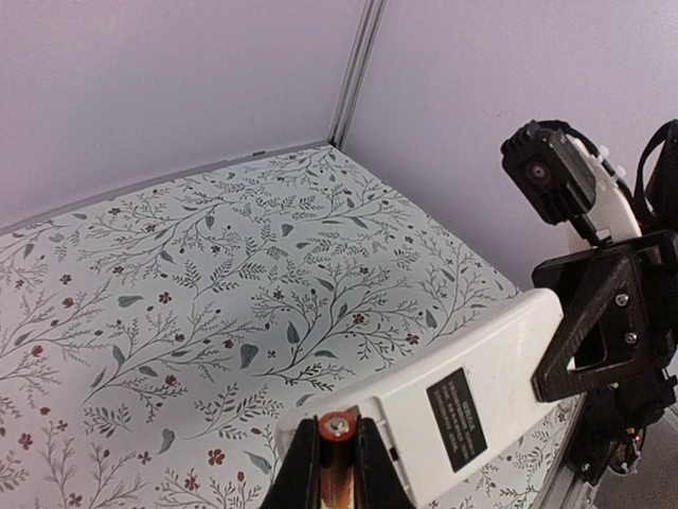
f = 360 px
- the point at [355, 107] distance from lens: 81.1 centimeters
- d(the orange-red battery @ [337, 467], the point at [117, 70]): 55.7 centimeters
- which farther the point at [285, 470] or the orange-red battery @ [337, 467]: the orange-red battery @ [337, 467]
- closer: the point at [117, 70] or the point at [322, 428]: the point at [322, 428]
